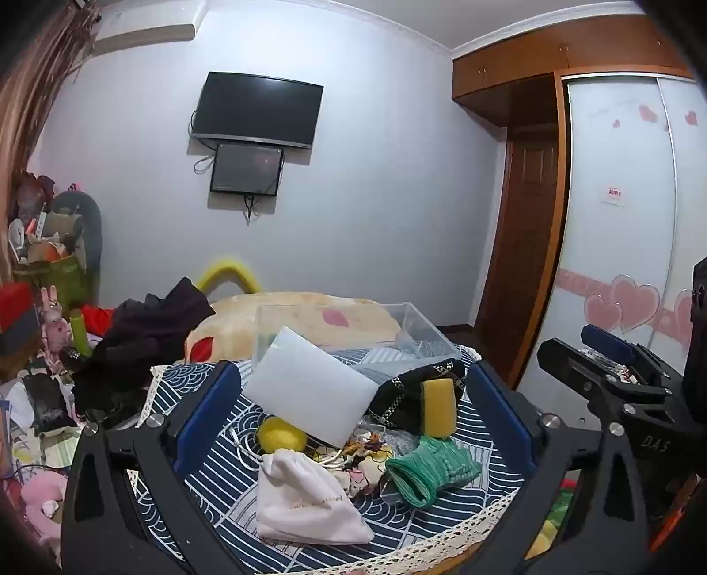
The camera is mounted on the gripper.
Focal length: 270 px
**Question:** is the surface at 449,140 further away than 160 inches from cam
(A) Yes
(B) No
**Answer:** (B)

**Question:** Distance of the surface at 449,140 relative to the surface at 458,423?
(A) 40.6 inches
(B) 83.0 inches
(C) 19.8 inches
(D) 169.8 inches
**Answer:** (B)

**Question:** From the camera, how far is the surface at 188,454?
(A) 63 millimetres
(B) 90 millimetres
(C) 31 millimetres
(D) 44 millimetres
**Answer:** (A)

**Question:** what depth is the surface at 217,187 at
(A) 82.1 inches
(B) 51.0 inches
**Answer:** (B)

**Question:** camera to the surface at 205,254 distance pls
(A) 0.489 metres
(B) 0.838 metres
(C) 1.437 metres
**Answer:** (C)

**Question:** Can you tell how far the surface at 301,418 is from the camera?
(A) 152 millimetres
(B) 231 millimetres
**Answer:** (B)

